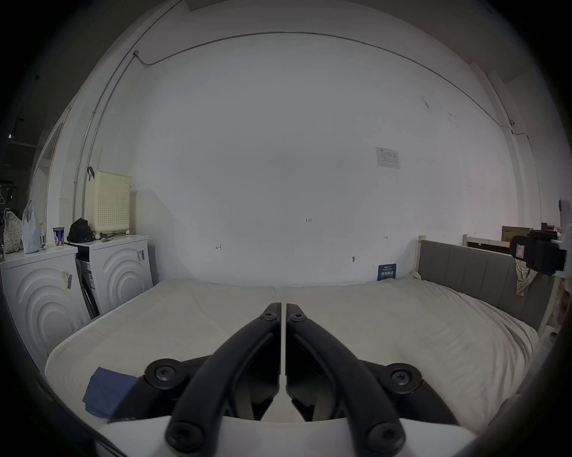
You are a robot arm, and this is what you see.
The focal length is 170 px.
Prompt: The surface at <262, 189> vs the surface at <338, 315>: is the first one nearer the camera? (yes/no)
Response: no

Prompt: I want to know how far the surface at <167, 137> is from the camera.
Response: around 1.107 m

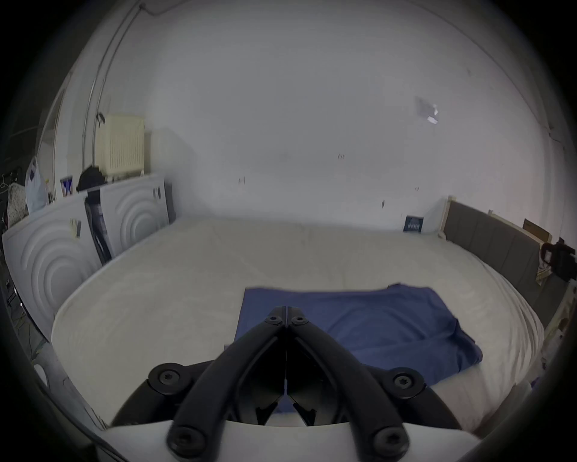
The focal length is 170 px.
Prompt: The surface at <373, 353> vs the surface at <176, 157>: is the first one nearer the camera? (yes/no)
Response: yes

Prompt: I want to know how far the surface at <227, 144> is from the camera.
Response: around 1.013 m

